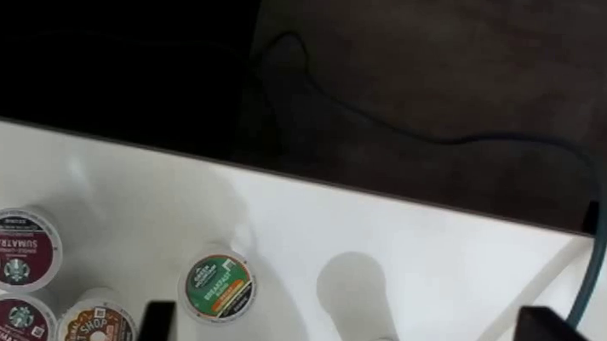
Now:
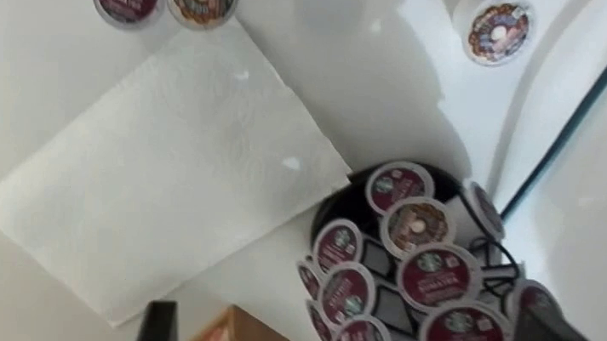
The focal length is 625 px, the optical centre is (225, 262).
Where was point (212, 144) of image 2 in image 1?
out of view
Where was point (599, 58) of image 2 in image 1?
out of view
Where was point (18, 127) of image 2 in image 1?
out of view
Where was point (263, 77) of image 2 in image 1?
out of view
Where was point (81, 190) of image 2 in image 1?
out of view
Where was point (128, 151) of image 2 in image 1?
out of view
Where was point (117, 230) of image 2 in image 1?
out of view
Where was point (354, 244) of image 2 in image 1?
out of view
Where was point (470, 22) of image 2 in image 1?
out of view
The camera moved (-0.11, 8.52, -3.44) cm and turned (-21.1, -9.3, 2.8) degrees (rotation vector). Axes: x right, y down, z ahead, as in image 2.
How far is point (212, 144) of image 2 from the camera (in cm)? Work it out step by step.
Match in image 1: out of view, so can't triangulate
Depth by eye ≈ 52.0 cm
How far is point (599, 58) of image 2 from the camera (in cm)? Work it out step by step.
Match in image 1: out of view, so can't triangulate
Depth by eye ≈ 48.5 cm
